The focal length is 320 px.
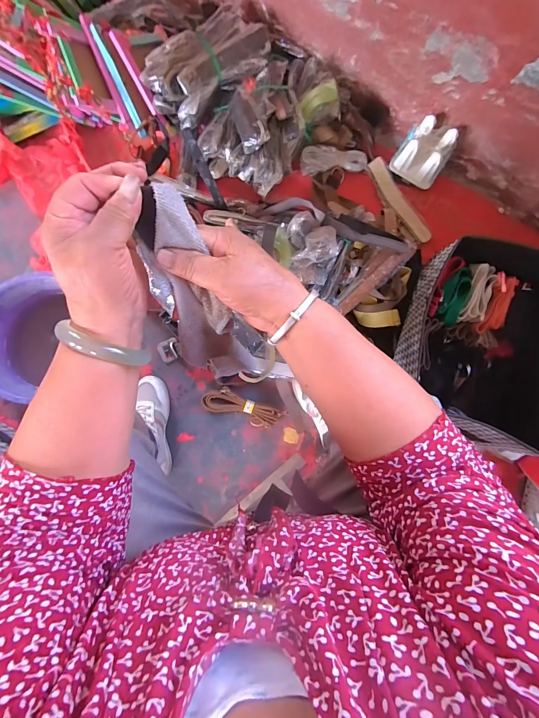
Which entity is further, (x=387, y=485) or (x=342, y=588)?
(x=387, y=485)

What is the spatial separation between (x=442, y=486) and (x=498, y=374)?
0.65 m

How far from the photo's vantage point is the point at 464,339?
0.79m

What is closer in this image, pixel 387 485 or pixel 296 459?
pixel 387 485

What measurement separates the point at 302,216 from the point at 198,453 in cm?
59.6

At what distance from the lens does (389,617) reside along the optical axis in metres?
0.19

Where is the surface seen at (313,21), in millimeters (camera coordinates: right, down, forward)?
(94, -718, 680)

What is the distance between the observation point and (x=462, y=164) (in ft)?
2.62

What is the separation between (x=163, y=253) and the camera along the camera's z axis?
0.785ft

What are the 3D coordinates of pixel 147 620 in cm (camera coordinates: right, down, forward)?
(-8.8, 18.8, 23.1)

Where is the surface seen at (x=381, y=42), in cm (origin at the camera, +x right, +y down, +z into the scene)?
(22.7, -64.2, 65.0)

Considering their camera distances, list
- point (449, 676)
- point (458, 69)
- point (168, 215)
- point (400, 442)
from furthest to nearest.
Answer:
1. point (458, 69)
2. point (400, 442)
3. point (168, 215)
4. point (449, 676)

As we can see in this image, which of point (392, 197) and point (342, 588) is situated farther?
point (392, 197)

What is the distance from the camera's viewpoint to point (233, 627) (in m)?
0.20

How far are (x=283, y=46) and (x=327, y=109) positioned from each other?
17.4 centimetres

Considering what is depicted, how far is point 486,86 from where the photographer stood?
62.6 cm

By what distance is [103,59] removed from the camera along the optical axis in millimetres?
647

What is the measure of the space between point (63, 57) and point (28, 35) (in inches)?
3.30

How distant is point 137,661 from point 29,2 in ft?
3.43

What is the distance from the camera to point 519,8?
513 mm

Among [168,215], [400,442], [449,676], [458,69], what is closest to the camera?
[449,676]

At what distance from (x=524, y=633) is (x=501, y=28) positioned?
840mm

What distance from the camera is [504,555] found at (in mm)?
187
